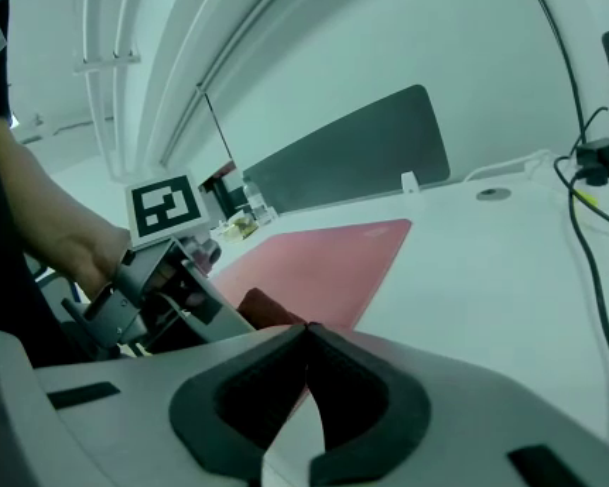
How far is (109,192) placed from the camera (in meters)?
2.637

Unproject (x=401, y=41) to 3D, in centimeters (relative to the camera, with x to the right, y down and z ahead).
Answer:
(32.3, -65.3, 48.0)

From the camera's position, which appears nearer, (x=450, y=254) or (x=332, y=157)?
(x=450, y=254)

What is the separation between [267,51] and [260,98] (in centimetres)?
24.8

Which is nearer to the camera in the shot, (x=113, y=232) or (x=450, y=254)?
(x=113, y=232)

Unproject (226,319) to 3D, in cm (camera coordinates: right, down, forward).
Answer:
(-5.8, 5.8, 15.3)

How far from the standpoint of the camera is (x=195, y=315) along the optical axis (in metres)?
0.151

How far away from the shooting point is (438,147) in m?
0.412

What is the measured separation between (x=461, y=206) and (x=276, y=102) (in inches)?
38.75

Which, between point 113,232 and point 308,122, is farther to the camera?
point 308,122

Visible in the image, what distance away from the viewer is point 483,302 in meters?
0.165

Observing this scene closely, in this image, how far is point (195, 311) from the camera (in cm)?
15.3

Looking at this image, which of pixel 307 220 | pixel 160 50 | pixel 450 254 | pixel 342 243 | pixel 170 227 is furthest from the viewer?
pixel 160 50

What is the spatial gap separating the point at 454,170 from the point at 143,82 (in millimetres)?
2151

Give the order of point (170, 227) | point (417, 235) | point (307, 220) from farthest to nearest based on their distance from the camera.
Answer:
point (307, 220) → point (417, 235) → point (170, 227)

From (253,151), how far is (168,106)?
963 mm

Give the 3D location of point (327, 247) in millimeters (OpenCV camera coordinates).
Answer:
(45, 9, 429)

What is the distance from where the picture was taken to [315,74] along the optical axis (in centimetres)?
73.0

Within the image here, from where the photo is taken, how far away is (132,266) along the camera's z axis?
5.32 inches

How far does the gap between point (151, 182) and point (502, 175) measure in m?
0.613

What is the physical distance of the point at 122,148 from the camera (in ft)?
6.531

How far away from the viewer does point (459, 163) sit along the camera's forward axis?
586 millimetres

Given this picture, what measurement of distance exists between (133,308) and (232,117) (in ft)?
4.635
